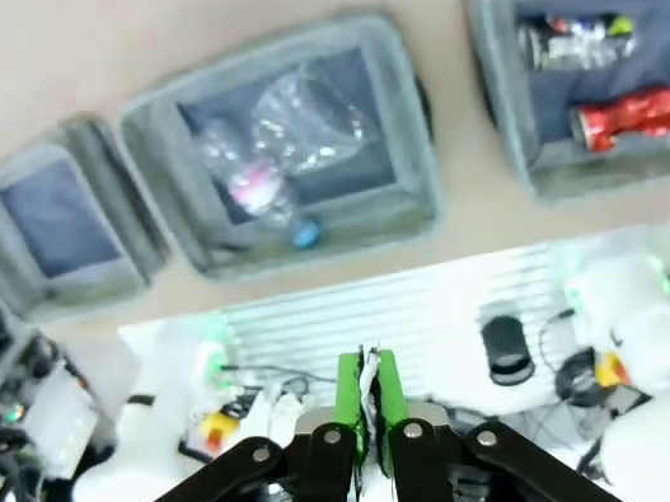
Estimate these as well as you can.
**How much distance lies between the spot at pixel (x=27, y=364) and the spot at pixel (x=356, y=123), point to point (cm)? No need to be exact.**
245 centimetres.

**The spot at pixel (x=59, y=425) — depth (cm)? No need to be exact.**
205 centimetres.

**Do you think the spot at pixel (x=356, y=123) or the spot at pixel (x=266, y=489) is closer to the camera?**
The spot at pixel (x=266, y=489).

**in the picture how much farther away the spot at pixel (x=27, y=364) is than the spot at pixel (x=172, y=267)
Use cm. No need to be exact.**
148 centimetres.

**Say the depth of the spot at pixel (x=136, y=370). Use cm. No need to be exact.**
212 centimetres.

